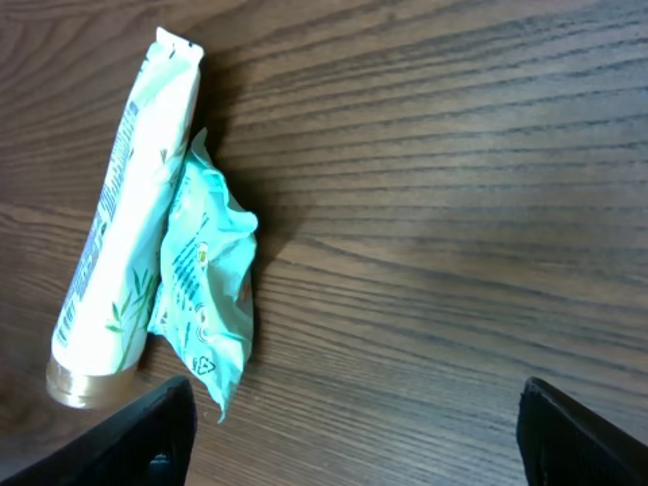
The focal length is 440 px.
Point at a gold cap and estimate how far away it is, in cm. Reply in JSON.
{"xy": [78, 390], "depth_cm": 24.4}
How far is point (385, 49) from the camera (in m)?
0.190
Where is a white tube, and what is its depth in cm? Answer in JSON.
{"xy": [99, 332], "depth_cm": 23.0}
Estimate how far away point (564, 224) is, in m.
0.172
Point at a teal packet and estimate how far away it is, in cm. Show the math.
Location: (201, 317)
Endpoints: (160, 266), (248, 280)
Apparent span = √((248 - 160)² + (280 - 266)²) = 89 px
Physical span ≈ 4.4 cm
Distance = focal length · physical span / apparent span = 440 · 4.4 / 89 = 21.8 cm
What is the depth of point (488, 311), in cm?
18.9
